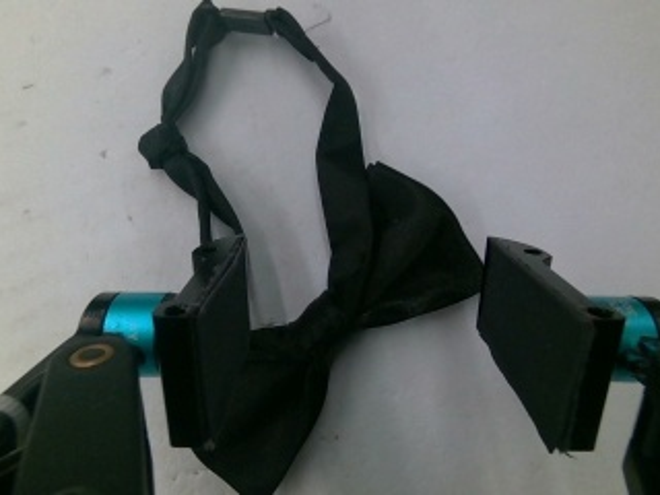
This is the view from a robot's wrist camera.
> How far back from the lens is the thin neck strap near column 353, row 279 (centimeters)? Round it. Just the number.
12
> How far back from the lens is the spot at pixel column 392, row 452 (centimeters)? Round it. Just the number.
13
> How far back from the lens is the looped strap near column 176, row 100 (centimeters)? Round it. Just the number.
15
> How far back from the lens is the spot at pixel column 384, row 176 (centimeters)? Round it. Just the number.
13
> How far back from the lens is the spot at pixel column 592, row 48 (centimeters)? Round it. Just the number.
14
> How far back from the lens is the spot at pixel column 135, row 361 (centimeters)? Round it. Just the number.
7
